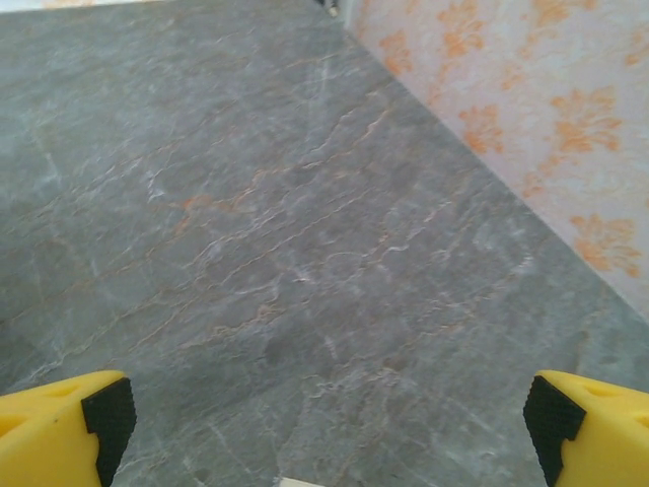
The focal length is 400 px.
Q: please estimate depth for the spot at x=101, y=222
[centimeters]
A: 21.7
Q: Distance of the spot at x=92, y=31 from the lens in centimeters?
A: 32.8
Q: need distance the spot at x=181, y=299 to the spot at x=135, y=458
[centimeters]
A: 7.0
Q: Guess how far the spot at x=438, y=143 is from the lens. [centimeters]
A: 30.2
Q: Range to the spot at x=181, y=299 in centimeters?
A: 19.6
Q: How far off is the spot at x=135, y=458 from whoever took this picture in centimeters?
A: 15.4
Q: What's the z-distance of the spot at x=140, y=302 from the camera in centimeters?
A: 19.2
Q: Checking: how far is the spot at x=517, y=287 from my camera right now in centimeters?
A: 23.0
